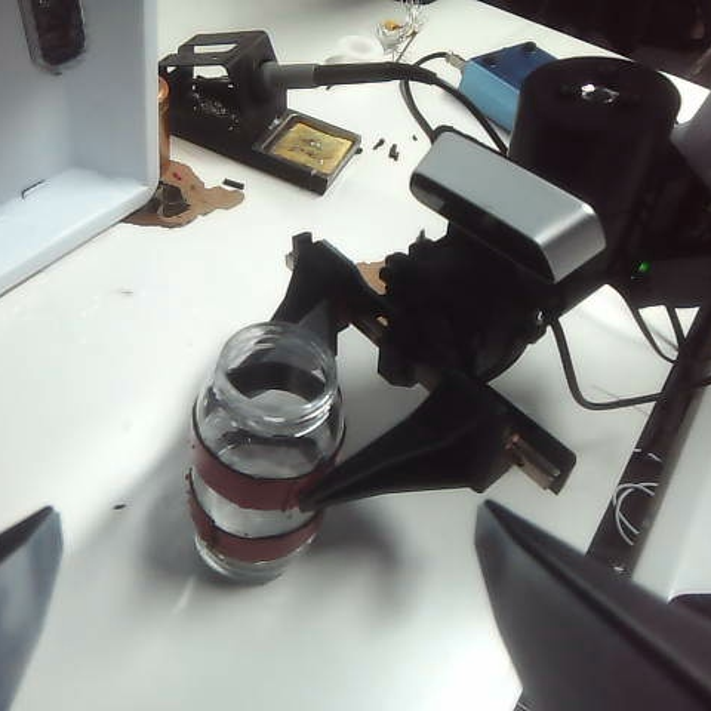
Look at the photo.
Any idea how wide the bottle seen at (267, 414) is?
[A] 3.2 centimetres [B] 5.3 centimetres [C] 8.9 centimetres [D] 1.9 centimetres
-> B
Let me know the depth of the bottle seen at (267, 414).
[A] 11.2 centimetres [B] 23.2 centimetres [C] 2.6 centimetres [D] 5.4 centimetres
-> B
